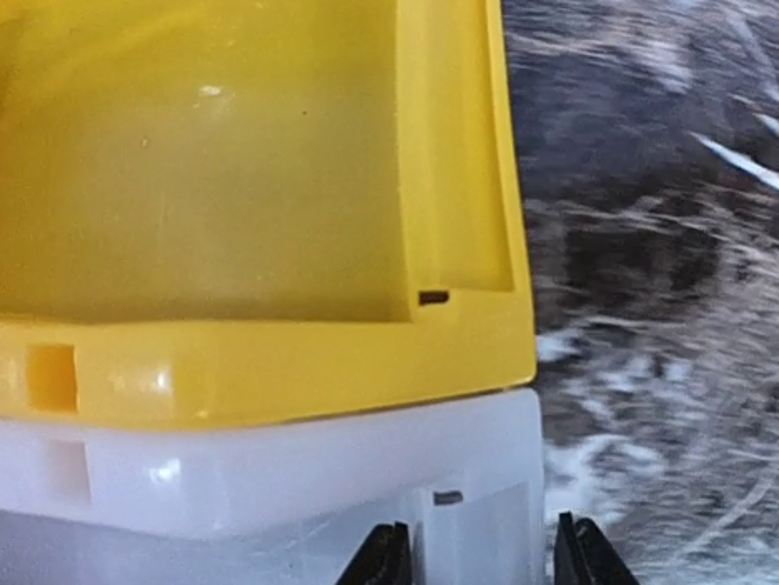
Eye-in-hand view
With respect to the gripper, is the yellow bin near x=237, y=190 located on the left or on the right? Left
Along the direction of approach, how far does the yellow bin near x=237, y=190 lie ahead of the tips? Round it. 0.06 m
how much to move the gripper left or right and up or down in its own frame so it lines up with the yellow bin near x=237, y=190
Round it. Left: 0.06 m, up: 0.05 m
